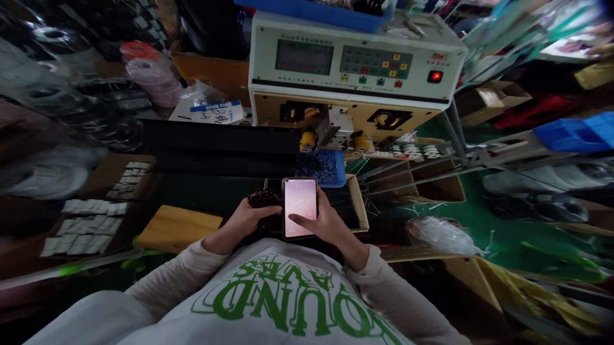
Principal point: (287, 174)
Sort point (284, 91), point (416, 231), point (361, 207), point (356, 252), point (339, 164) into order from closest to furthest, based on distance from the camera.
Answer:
point (356, 252), point (284, 91), point (339, 164), point (361, 207), point (416, 231)

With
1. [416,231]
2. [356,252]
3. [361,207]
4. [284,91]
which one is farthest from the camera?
[416,231]

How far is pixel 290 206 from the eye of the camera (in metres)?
0.302

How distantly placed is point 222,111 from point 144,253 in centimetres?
113.5

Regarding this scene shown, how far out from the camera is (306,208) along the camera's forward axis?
31.2 centimetres

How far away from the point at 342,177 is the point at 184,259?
49.6 cm

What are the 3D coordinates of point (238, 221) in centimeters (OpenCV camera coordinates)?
(-8.6, 11.1, 26.6)

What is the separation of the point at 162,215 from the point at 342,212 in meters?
0.903

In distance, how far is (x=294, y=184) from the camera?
30.9cm

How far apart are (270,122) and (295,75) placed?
0.478ft

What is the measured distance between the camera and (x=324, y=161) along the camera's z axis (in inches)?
22.63

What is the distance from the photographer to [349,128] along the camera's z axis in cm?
33.3

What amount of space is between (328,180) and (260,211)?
0.350 meters

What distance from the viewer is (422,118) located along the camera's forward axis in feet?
1.213

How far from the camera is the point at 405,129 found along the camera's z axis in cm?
41.6

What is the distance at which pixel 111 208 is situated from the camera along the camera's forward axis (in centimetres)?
98.8

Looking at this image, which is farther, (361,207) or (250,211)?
(361,207)

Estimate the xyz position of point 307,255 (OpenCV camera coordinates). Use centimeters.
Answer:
(3.7, 19.8, 27.8)

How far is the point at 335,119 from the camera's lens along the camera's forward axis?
31.2 cm

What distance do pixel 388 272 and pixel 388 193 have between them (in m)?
1.138

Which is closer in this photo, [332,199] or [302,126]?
[302,126]

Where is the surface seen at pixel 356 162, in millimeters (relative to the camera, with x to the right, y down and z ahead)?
(557, -121, 1202)
